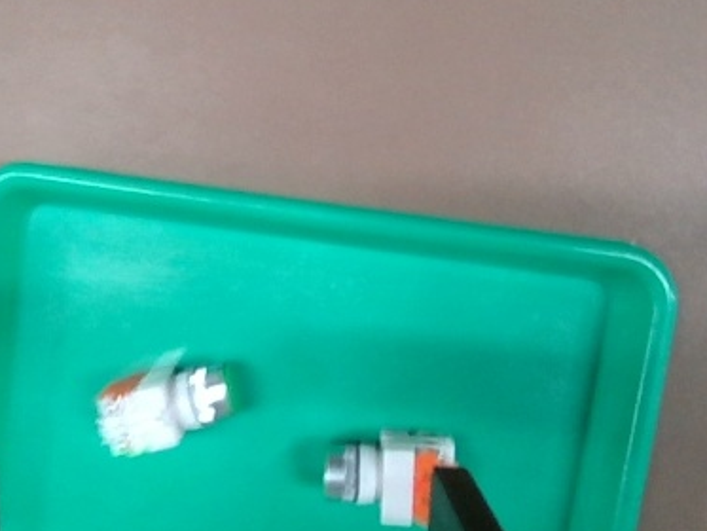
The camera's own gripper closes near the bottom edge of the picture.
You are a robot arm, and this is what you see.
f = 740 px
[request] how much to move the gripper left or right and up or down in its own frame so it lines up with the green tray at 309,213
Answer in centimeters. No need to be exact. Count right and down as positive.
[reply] (3, -5)
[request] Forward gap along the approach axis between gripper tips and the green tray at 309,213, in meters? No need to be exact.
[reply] 0.18
